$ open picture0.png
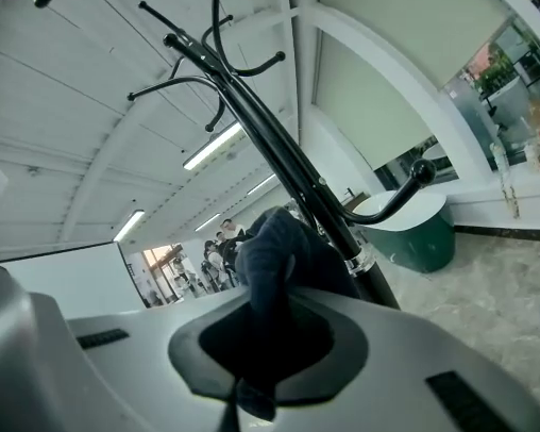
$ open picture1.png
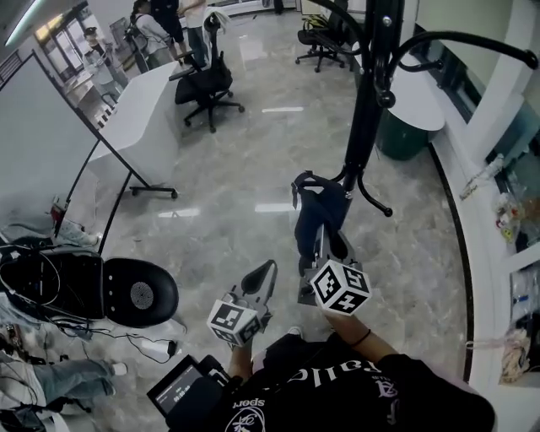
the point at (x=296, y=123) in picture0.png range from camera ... 322 centimeters
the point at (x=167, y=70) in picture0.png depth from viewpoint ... 110 centimeters
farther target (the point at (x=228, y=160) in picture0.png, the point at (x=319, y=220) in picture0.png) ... the point at (x=228, y=160) in picture0.png
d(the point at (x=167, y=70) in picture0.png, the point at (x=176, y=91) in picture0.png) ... 29 centimeters
